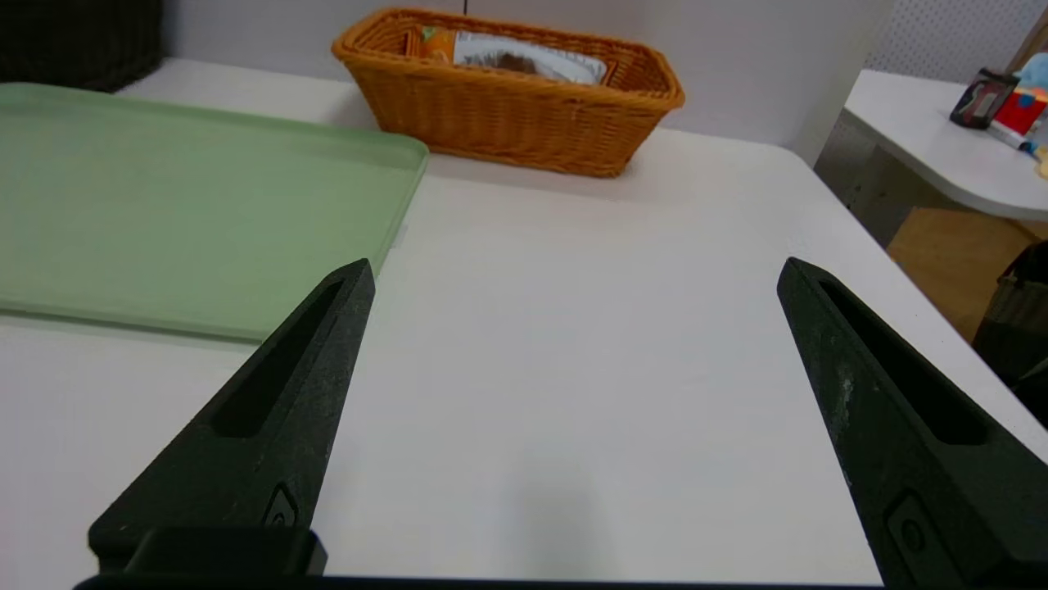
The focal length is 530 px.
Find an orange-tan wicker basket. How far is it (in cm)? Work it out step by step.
Location: (508, 114)
Endpoints: (337, 59), (660, 121)
Span in the image = sqrt((660 - 337)**2 + (121 - 59)**2) = 329 px
Physical span ~ 26.2 cm
Distance = focal length * physical span / span in the image = 530 * 26.2 / 329 = 42.2 cm
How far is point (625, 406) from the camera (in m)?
0.28
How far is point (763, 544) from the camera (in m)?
0.23
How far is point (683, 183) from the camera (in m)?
0.51
